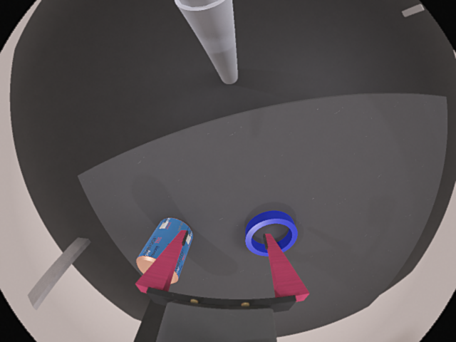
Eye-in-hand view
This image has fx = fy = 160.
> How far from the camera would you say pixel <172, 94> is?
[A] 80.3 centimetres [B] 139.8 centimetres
[A] 80.3 centimetres
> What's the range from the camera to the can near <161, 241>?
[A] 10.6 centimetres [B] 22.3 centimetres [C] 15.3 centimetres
[B] 22.3 centimetres
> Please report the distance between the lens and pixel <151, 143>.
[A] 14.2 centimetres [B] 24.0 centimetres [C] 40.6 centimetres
[B] 24.0 centimetres
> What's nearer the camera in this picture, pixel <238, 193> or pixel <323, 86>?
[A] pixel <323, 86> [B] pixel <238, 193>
[B] pixel <238, 193>
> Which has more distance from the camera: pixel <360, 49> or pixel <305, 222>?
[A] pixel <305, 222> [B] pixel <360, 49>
[B] pixel <360, 49>
